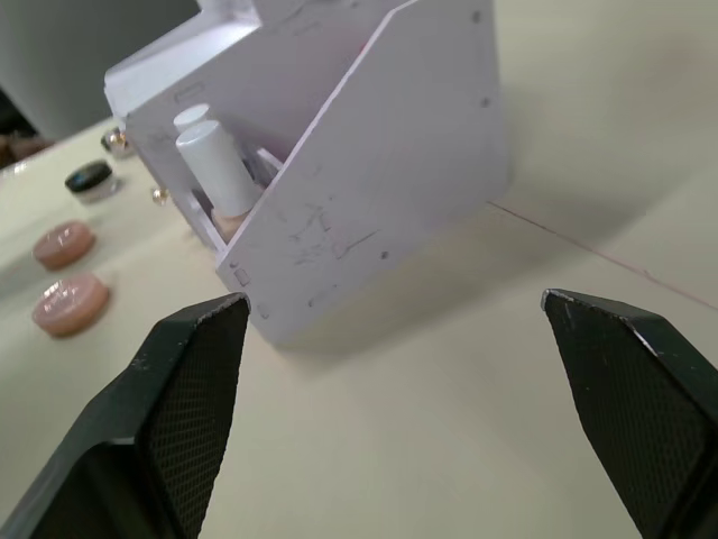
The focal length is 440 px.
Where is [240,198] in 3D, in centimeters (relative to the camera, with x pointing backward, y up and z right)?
(-22.5, 3.4, -6.1)

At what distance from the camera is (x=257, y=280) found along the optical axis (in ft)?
0.770

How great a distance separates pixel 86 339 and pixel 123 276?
0.068m

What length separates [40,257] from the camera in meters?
0.423

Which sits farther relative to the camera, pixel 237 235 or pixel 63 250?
pixel 63 250

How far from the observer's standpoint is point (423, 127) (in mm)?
241

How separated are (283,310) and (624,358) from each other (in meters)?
0.202

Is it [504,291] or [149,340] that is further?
[504,291]

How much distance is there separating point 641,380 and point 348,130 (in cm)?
18.0

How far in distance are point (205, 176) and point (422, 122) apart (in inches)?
4.62

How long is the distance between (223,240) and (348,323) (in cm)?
8.5

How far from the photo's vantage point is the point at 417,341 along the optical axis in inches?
9.24

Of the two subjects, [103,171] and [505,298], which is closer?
[505,298]

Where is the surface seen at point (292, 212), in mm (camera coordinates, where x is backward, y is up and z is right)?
(-226, 27, -35)

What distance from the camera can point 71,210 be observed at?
0.525m

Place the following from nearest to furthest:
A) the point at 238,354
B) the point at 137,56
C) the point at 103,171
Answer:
the point at 238,354 < the point at 137,56 < the point at 103,171

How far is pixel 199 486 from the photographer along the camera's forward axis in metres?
0.069

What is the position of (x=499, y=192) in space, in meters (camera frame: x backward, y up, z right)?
(-0.301, 0.050, 0.096)

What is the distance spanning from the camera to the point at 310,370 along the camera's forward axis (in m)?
0.242

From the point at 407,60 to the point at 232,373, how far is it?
0.185 metres

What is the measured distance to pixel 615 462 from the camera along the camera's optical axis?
7.5 cm

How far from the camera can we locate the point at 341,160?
22.5cm

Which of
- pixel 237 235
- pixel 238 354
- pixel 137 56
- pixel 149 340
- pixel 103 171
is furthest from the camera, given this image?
pixel 103 171
